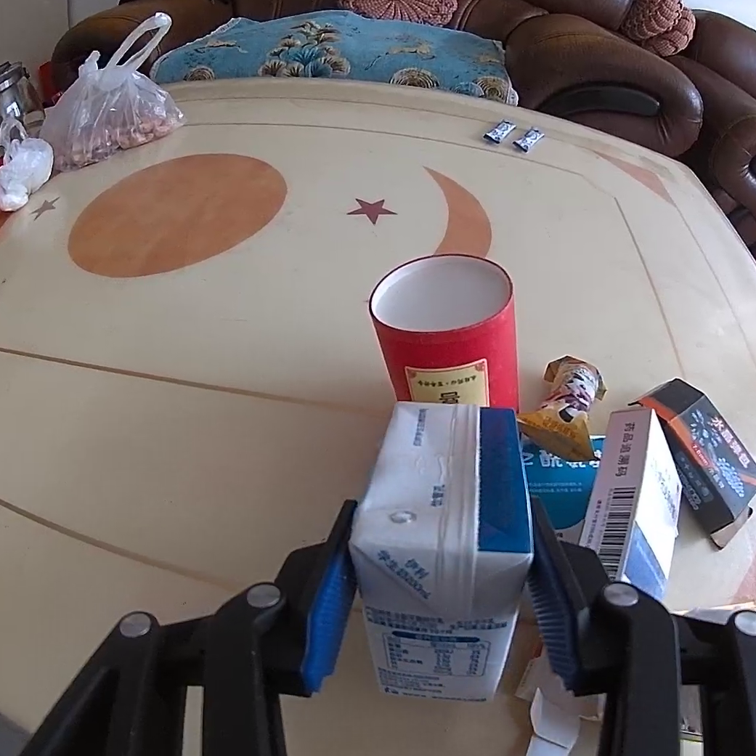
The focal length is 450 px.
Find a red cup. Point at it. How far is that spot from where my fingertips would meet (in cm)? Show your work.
Where the fingertips would meet: at (444, 520), depth ≈ 13.1 cm
Red cup: at (444, 342), depth ≈ 14.4 cm
Ahead = object depth − fingertip depth = 14.4 − 13.1 = 1.3 cm
Right of the fingertips ≈ 0.0 cm
Down from the fingertips ≈ -5.5 cm
Total distance = √(ahead² + right² + down²) = √(1.3² + 0.0² + (-5.5)²) = 5.7 cm
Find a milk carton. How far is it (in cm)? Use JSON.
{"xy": [441, 553], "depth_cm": 9.2}
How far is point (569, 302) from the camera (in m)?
0.315
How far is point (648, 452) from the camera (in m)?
0.155
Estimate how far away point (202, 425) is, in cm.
21.0
